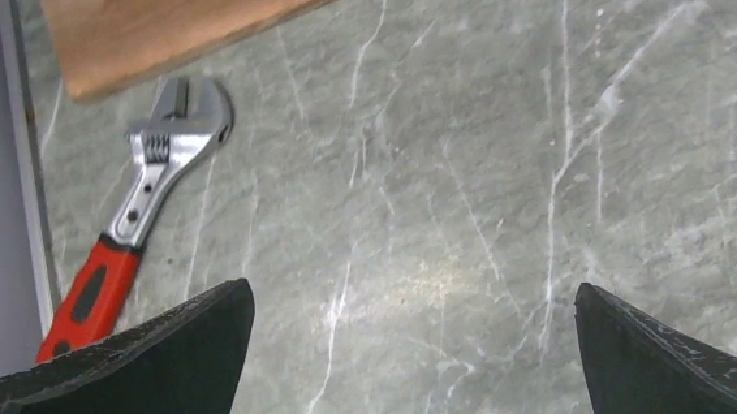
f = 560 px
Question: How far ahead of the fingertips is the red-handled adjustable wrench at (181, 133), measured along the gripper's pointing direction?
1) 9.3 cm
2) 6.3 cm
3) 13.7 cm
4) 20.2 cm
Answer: 4)

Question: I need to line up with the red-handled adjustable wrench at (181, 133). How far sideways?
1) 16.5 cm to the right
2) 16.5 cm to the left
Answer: 2)

